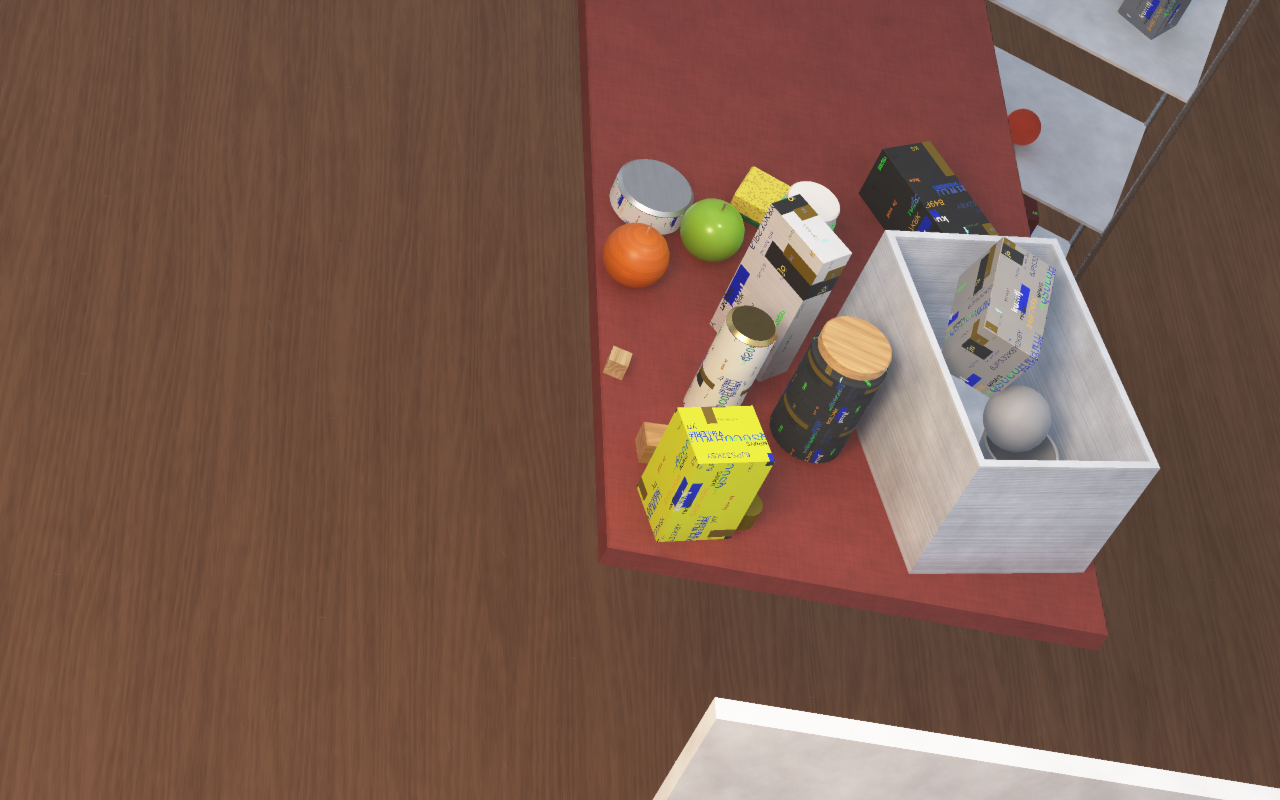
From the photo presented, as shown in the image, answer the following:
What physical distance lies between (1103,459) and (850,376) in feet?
0.919

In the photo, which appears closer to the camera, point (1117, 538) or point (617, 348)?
point (617, 348)

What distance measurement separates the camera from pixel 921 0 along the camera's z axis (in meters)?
3.211

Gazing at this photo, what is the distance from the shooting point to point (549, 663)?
3518 mm

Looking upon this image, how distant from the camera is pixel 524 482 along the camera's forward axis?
3711 millimetres

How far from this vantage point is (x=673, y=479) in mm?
2466

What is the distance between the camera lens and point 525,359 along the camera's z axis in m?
3.867

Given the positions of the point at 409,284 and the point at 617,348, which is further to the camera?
the point at 409,284

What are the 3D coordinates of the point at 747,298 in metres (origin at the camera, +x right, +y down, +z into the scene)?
(0.108, -0.102, 2.663)

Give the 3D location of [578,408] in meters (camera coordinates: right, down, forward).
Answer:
(-0.089, 0.012, 3.838)

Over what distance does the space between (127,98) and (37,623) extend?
97.9 centimetres

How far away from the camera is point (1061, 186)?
4075mm

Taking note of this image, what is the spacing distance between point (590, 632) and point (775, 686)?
0.877 ft

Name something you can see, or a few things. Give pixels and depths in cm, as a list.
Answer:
- jar [831,389]: 255.5 cm
- ball [1017,418]: 258.2 cm

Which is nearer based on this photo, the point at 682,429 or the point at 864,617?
the point at 682,429

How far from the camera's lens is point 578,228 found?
4.086 m

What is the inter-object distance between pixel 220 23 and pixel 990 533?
1986 millimetres

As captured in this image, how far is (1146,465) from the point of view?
8.330 feet
